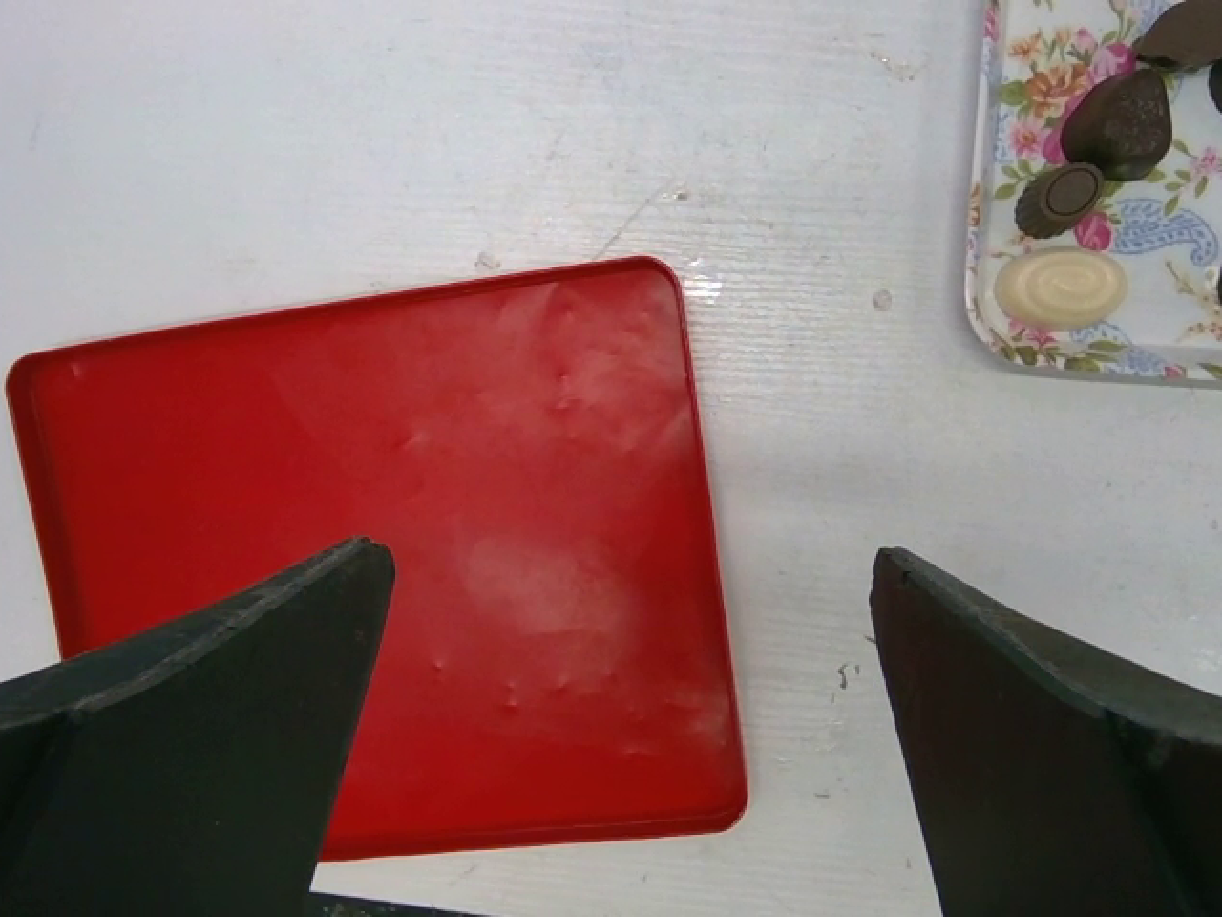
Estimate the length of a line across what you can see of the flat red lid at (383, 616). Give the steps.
Real span ≈ 20.7 cm
Endpoints: (339, 303), (417, 853)
Apparent span = √((417 - 339)² + (853 - 303)²) = 556 px
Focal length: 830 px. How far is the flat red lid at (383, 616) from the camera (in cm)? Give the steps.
Distance = focal length × real span / apparent span = 830 × 20.7 / 556 = 30.9 cm
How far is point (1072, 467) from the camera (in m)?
0.28
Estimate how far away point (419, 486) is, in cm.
29.9
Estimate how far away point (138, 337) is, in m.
0.30
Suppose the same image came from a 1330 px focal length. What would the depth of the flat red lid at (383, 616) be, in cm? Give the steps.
Distance = focal length × real span / apparent span = 1330 × 20.7 / 556 = 49.5 cm
